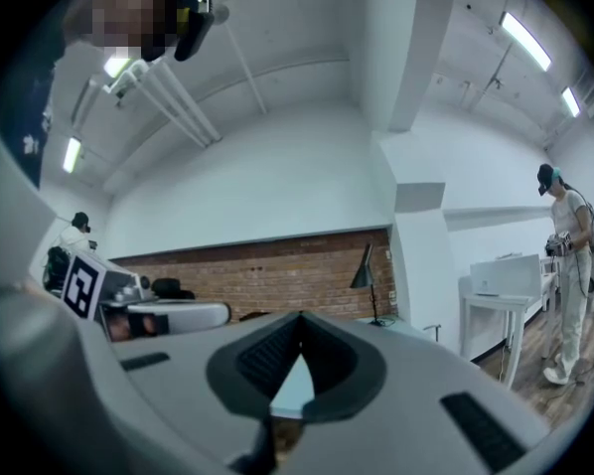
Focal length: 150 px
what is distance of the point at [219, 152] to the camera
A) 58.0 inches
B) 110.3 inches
A)

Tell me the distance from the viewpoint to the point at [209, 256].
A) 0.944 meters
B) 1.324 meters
B)

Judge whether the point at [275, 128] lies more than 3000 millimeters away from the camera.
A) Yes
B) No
B)

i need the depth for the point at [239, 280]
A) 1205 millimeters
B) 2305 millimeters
A)

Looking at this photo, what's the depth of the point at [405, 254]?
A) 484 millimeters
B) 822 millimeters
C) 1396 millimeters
B)

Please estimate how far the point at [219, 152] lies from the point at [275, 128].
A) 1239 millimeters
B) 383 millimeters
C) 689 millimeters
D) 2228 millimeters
C)

